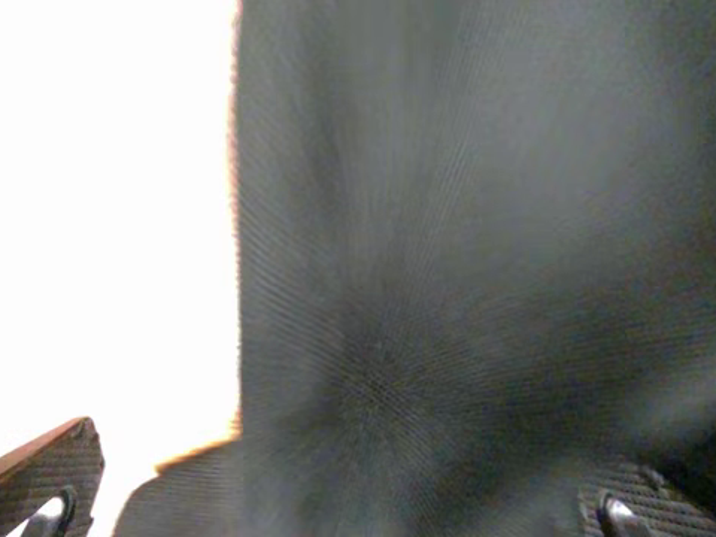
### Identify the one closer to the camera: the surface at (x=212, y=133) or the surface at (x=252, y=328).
The surface at (x=212, y=133)

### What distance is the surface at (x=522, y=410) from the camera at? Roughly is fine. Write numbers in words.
Ten centimetres

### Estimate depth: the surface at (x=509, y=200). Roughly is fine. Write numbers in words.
Eight centimetres

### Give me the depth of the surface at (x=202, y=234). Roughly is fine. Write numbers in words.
Eight centimetres

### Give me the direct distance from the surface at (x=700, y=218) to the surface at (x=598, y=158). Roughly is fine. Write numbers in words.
Two centimetres

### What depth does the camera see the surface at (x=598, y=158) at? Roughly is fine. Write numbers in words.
Eight centimetres

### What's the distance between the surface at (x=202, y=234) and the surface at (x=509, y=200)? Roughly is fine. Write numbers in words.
Five centimetres

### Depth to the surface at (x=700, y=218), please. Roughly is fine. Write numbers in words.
Eight centimetres

